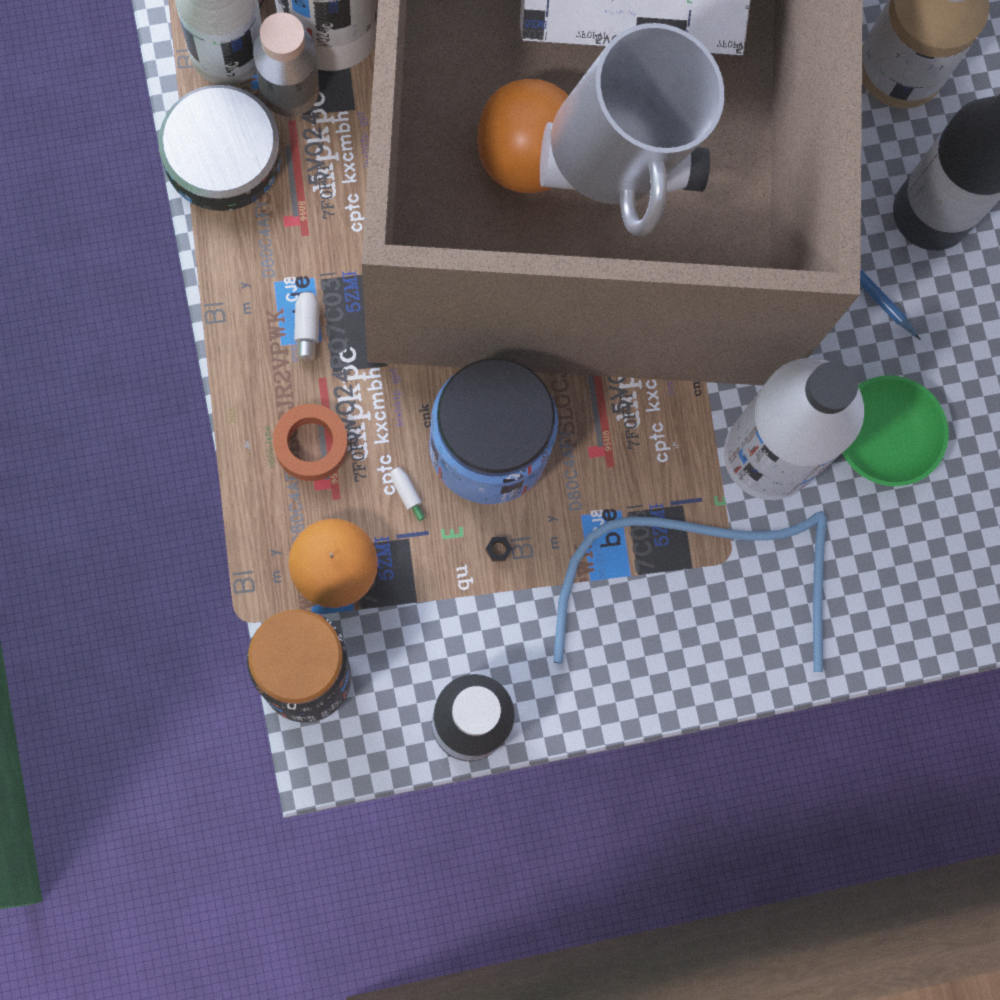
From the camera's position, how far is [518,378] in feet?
3.96

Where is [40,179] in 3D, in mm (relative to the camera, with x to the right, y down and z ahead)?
(-524, -366, 2089)

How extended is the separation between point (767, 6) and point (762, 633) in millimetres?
472

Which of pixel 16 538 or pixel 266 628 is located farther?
pixel 16 538

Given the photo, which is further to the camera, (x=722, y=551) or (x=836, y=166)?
(x=722, y=551)

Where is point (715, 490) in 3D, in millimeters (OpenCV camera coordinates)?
(153, -7, 1301)

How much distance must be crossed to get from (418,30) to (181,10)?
191mm

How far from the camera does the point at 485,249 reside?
1.32m

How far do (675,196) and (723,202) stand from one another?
0.04m

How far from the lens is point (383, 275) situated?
1109mm

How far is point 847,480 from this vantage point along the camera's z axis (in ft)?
4.29

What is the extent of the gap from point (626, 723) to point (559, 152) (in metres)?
0.39

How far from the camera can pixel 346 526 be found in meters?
1.24

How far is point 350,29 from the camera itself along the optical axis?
1.29 m

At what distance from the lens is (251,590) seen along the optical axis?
4.164 feet

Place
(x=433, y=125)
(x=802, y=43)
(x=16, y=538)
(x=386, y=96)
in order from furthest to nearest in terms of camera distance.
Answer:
1. (x=16, y=538)
2. (x=433, y=125)
3. (x=802, y=43)
4. (x=386, y=96)

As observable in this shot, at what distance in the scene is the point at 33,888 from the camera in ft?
6.24

